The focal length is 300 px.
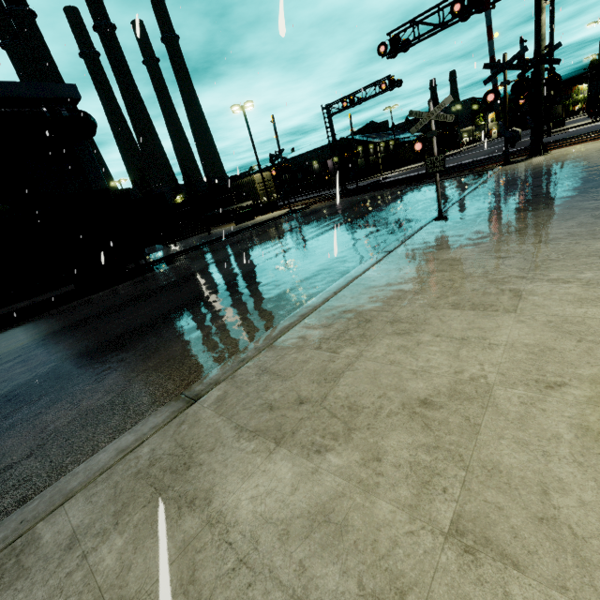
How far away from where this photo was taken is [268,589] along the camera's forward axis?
1521 millimetres

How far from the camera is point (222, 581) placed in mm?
1604

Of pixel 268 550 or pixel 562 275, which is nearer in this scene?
pixel 268 550

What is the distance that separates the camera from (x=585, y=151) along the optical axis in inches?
520

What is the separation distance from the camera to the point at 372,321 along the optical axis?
3.86m

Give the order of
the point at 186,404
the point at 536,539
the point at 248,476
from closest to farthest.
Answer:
1. the point at 536,539
2. the point at 248,476
3. the point at 186,404

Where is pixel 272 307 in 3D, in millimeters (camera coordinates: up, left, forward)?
(-160, 556, 6031)

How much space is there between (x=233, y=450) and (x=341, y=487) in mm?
961

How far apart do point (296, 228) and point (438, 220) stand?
9617mm

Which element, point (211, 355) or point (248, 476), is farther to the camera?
point (211, 355)

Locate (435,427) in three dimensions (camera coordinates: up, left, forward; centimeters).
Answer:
(-91, -97, 214)

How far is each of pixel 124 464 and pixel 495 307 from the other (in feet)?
13.4

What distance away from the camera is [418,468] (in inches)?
74.8

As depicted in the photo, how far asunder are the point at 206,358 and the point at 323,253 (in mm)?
5599

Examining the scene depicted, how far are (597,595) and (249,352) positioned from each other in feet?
10.8

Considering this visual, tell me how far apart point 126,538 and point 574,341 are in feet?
12.3

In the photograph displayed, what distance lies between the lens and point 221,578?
1616 millimetres

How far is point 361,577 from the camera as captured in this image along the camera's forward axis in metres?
1.46

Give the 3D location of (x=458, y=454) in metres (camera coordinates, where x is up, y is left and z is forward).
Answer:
(-0.99, -1.02, 1.92)

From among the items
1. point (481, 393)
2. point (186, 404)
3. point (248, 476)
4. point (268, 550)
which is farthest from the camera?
point (186, 404)

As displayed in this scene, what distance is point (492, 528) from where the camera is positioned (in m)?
1.51

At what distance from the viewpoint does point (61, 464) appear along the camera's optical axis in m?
3.25

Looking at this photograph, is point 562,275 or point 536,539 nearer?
point 536,539
